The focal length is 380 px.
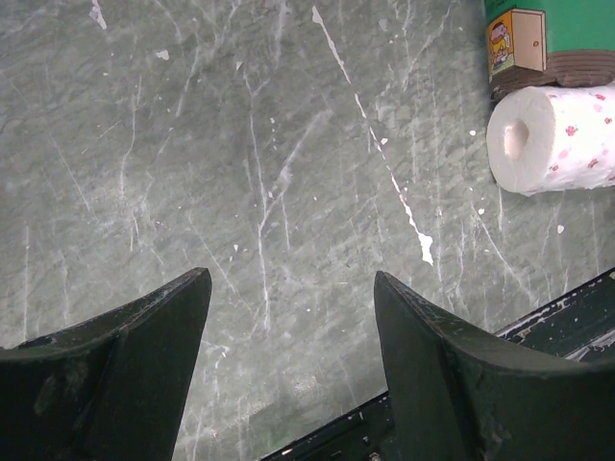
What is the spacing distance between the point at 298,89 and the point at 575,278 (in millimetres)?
400

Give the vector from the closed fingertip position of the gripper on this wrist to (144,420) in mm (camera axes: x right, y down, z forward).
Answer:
(-42, 28, -56)

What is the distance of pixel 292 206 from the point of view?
0.411 metres

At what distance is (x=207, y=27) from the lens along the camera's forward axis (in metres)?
0.412

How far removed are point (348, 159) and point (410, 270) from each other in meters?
0.143

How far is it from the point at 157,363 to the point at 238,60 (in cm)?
38.8

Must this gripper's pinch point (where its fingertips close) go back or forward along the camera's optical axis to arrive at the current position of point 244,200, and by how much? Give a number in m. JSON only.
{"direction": "forward", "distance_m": 0.254}

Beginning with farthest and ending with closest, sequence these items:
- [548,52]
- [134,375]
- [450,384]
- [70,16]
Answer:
[70,16] > [548,52] > [134,375] > [450,384]

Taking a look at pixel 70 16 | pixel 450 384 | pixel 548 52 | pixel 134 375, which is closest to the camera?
pixel 450 384

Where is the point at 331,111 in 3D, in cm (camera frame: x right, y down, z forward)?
(2.8, -13.7, 42.5)

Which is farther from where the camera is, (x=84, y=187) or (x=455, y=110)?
(x=455, y=110)

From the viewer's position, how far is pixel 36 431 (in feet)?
0.201

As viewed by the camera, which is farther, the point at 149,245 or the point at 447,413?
the point at 149,245

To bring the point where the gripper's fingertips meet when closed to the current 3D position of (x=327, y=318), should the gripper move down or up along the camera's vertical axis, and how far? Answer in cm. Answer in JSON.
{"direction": "down", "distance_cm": 7.3}

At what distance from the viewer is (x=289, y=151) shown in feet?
1.360

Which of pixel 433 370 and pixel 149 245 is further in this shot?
pixel 149 245

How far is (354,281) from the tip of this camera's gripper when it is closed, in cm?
27.2

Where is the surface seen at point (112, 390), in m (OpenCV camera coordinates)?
(-0.041, 0.034, 0.079)

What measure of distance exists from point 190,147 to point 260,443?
0.319 metres

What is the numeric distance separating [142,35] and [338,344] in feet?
1.296

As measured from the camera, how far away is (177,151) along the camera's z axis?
397mm

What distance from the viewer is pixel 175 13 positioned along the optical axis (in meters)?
0.408

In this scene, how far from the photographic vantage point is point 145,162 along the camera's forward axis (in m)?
0.392

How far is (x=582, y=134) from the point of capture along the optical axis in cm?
35.3

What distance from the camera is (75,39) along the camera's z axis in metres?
0.391

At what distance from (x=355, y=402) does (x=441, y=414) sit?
14.71 inches

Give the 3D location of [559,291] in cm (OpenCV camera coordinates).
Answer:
(30.5, 7.0, 44.8)
